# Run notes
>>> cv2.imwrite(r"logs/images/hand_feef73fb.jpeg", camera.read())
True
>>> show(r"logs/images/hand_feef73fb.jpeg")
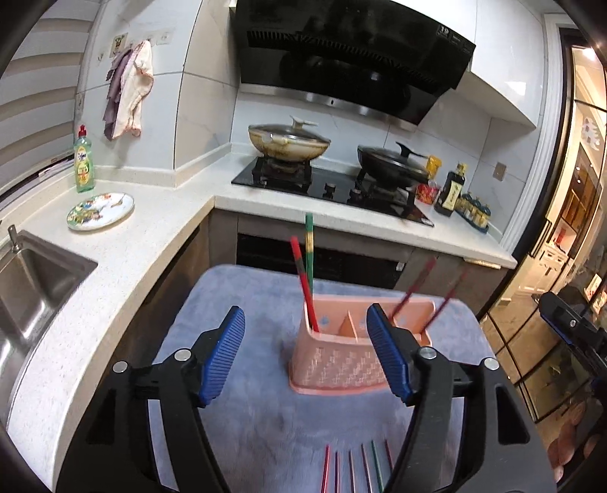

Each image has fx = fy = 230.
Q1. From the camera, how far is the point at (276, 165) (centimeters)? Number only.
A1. 87.5

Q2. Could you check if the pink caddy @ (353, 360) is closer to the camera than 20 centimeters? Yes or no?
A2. No

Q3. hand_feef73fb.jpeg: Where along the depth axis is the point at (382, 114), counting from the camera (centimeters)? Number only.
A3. 95.0

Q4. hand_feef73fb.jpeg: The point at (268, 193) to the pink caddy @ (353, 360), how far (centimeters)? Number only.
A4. 58.7

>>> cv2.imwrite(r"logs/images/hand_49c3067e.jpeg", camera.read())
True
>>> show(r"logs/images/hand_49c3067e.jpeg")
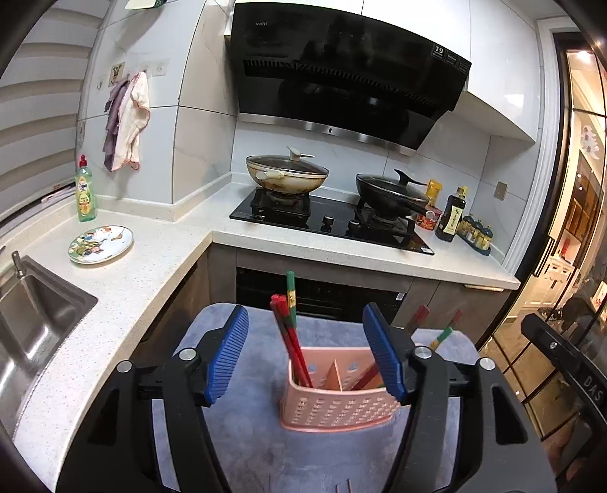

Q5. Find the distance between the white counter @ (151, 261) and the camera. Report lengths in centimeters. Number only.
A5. 45.8

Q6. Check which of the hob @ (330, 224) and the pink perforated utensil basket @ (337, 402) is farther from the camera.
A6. hob

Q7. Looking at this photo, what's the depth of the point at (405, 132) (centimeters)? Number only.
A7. 93.1

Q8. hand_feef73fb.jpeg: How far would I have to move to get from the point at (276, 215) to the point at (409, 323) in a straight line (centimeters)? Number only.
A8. 47.9

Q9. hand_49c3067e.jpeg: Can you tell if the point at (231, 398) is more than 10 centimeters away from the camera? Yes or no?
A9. Yes

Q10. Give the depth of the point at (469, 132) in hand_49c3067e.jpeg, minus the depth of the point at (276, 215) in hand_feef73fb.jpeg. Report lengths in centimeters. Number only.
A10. 31.6

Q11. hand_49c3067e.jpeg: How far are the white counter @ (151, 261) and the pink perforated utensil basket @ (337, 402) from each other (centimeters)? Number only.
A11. 48.0

